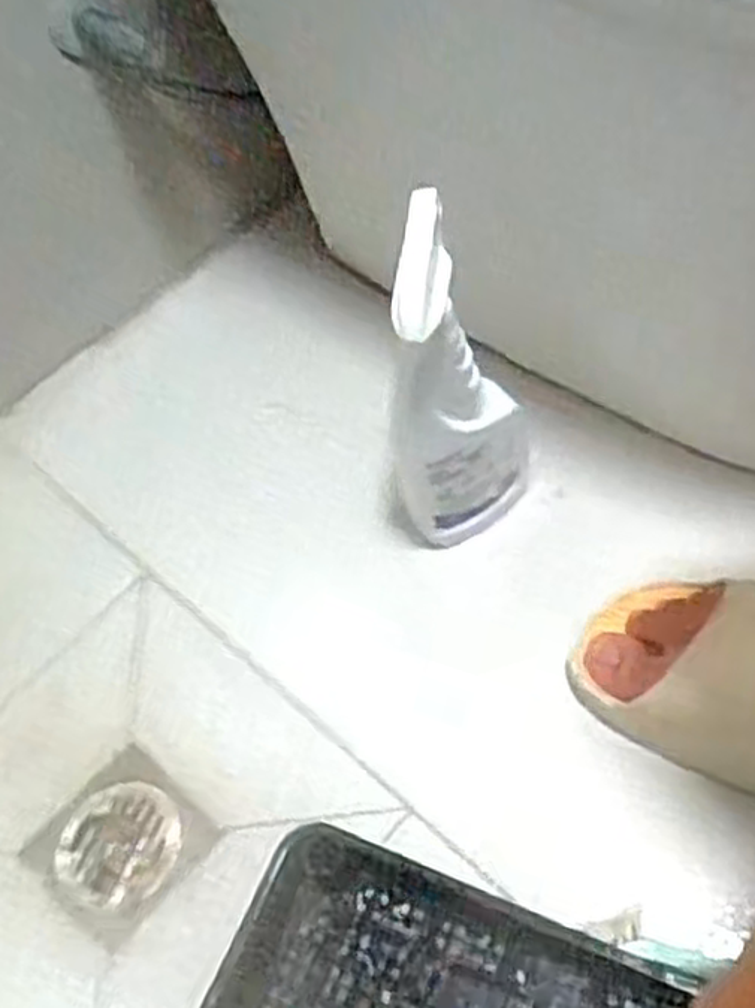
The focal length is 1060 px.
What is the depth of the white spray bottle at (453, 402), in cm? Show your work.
Edges: (435, 187), (433, 546)
Actual size ≈ 23.2 cm
Size in pixels = sqrt((435 - 433)^2 + (546 - 187)^2) = 359 px
Distance = focal length * actual size / size in pixels = 1060 * 23.2 / 359 = 68.5 cm
